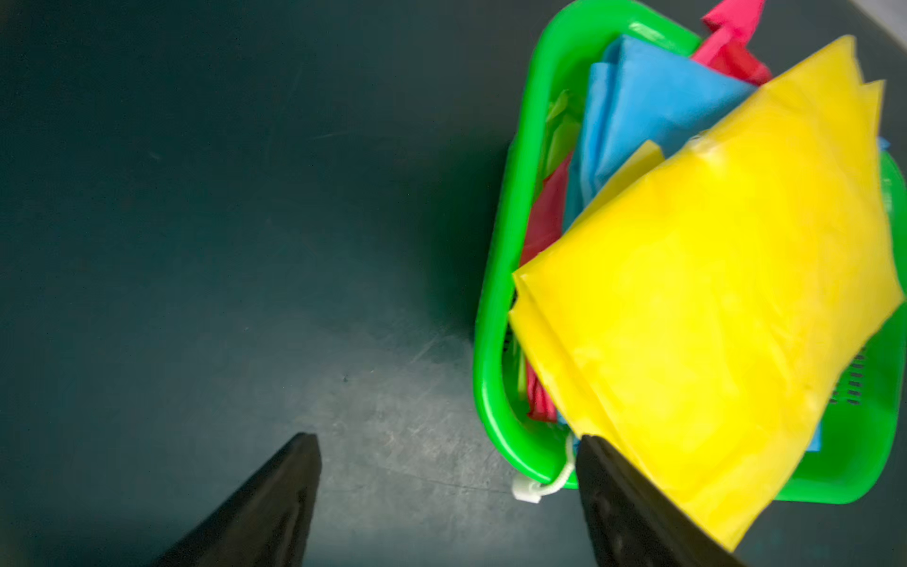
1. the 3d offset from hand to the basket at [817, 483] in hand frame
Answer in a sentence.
Seen from the gripper's frame, the fingertips reach the basket by moving 24.5 cm right, 12.2 cm down and 6.7 cm forward.
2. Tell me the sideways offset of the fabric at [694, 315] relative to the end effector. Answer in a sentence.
The lateral offset of the fabric at [694, 315] from the gripper fingertips is 12.3 cm right.
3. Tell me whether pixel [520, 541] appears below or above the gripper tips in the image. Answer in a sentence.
In the image, pixel [520, 541] is below the gripper tips.
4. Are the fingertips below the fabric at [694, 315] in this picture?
Yes.
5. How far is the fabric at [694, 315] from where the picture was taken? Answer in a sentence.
As far as I can tell, the fabric at [694, 315] is 15.9 cm from the camera.
